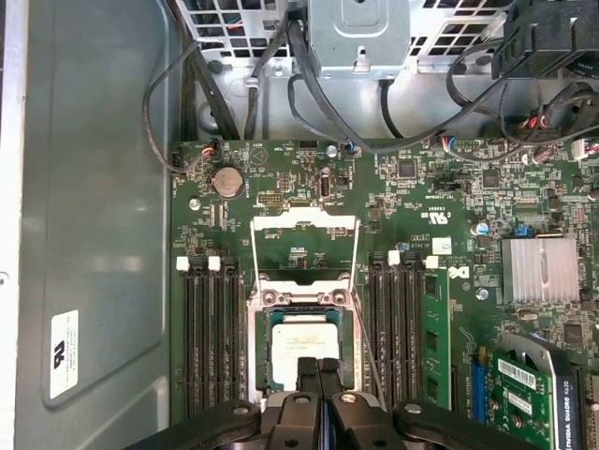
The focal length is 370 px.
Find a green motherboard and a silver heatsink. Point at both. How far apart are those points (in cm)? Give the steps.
Green motherboard: pixel (452, 253), depth ≈ 25.2 cm
Silver heatsink: pixel (539, 266), depth ≈ 24.0 cm
Gap across the image ≈ 5.3 cm
Depth gap = 25.2 − 24.0 = 1.2 cm
Total distance = √(gap across the image² + depth gap²) = √(5.3² + 1.2²) = 5.4 cm
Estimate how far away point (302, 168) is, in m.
0.26
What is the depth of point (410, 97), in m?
0.27
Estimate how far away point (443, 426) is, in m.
0.10
